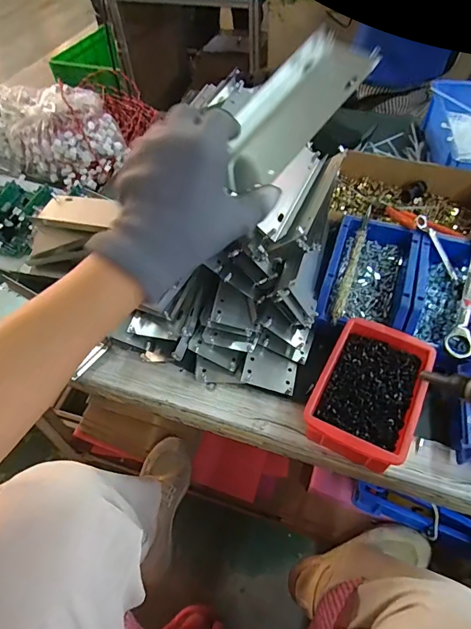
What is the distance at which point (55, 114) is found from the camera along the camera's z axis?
0.77 metres

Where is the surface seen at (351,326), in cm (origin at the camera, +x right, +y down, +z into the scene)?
(13.3, 1.4, 44.5)

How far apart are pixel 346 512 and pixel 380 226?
50.7 cm

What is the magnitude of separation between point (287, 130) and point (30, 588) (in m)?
0.41

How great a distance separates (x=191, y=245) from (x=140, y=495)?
41.7cm

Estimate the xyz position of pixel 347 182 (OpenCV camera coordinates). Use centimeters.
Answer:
(19.0, -22.4, 65.8)

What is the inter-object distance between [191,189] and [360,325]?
27.4cm

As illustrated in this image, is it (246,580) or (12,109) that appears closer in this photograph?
(12,109)

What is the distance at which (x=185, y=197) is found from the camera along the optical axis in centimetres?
25.5

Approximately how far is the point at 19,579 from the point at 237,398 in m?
0.25

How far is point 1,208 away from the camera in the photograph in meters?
0.73

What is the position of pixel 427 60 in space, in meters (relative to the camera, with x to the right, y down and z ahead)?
(0.572, -0.757, 1.159)

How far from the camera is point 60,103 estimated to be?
78.0 cm

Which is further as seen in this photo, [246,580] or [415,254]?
[246,580]

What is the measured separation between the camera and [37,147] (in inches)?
31.96

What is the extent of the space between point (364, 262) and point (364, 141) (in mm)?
377

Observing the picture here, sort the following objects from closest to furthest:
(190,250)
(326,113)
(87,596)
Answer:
1. (190,250)
2. (87,596)
3. (326,113)

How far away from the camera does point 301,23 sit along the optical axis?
1402 millimetres

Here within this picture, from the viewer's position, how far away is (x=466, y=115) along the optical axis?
745 millimetres

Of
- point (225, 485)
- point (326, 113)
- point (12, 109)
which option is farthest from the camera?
point (12, 109)

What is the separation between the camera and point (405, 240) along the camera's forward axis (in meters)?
0.52

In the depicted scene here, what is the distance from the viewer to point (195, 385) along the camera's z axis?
453 millimetres

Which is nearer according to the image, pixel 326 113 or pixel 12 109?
pixel 326 113
